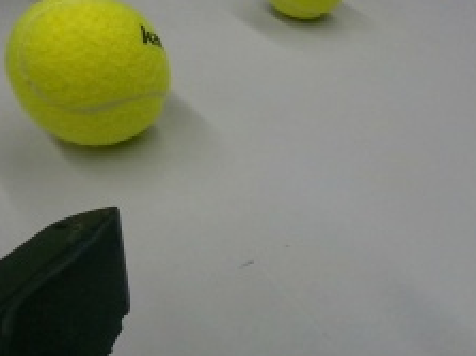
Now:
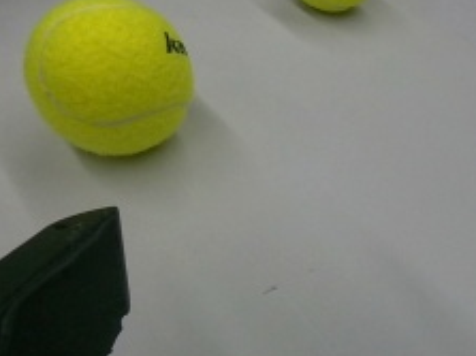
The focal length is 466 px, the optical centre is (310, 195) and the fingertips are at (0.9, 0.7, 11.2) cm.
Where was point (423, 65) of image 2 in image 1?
[395, 65]
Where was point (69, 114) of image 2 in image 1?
[49, 100]
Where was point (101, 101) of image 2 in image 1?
[80, 87]
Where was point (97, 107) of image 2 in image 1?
[76, 93]
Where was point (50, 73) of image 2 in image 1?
[30, 62]
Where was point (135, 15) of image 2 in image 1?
[112, 8]
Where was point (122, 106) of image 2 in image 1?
[101, 92]
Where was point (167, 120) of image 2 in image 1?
[145, 108]
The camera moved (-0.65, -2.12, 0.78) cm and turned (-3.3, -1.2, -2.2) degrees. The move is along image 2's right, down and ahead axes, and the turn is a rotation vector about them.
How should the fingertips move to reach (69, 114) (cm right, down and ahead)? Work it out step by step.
In image 1: (49, 100)
Lens distortion: small
Corrected for the turn = (49, 100) rotated by (3.3, 1.2, 2.2) degrees = (62, 63)
Disparity in y = 63 - 114 = -51 px
Pixels from centre = 63 - 195 = -132 px
Depth = (focal length * move down - pixels from centre * move ahead) / disparity = (466 * (-2.12) - (-132) * 0.78) / (-51) = (-987.92 - (-102.96)) / (-51) = -884.96 / (-51) = 17.4 cm
Right of the camera = (x - centre x) * depth / focal length = (69 - 310) * 17.4 / 466 = -9.0 cm
Down from the camera = (y - centre y) * depth / focal length = (114 - 195) * 17.4 / 466 = -3.0 cm
From the fingertips = (right, down, depth) - fingertips = (-9.0, -3.0, 17.4) - (0.9, 0.7, 11.2) = (-9.9, -3.7, 6.2) cm
Between the fingers? no
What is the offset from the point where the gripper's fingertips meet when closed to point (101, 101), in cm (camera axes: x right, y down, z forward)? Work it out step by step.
In image 1: (80, 87)
Lens distortion: small
Corrected for the turn = (80, 87) rotated by (3.3, 1.2, 2.2) degrees = (93, 51)
Disparity in y = 51 - 101 = -50 px
Pixels from centre = 51 - 195 = -144 px
Depth = (focal length * move down - pixels from centre * move ahead) / disparity = (466 * (-2.12) - (-144) * 0.78) / (-50) = (-987.92 - (-112.32)) / (-50) = -875.6 / (-50) = 17.5 cm
Right of the camera = (x - centre x) * depth / focal length = (101 - 310) * 17.5 / 466 = -7.8 cm
Down from the camera = (y - centre y) * depth / focal length = (101 - 195) * 17.5 / 466 = -3.5 cm
From the fingertips = (right, down, depth) - fingertips = (-7.8, -3.5, 17.5) - (0.9, 0.7, 11.2) = (-8.7, -4.2, 6.3) cm
Between the fingers? no
